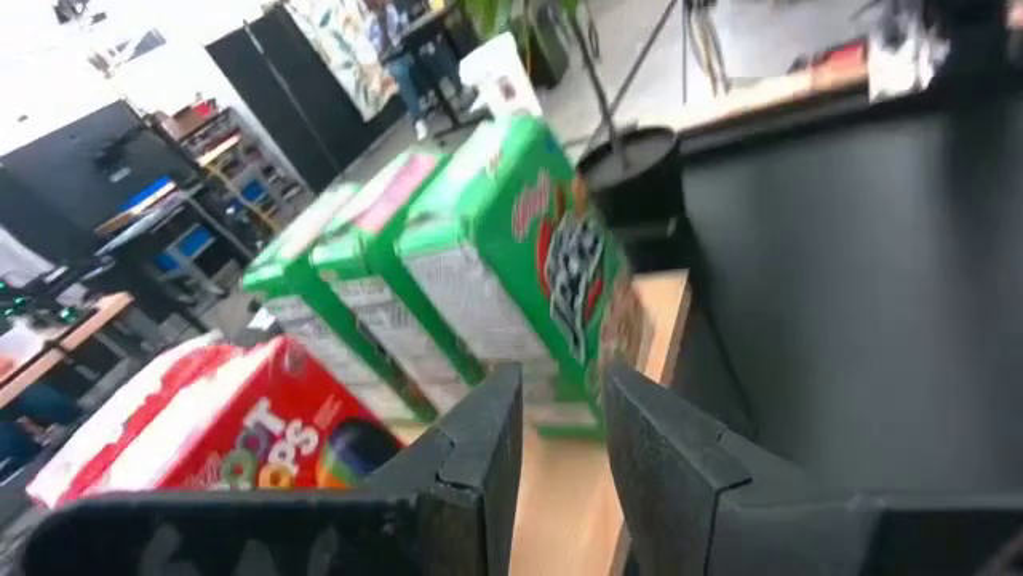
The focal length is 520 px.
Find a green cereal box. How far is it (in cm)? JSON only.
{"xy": [513, 258], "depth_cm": 18.6}
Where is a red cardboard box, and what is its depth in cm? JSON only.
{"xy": [250, 423], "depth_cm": 15.8}
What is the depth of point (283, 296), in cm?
24.6
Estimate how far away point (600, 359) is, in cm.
22.3
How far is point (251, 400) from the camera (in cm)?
15.9
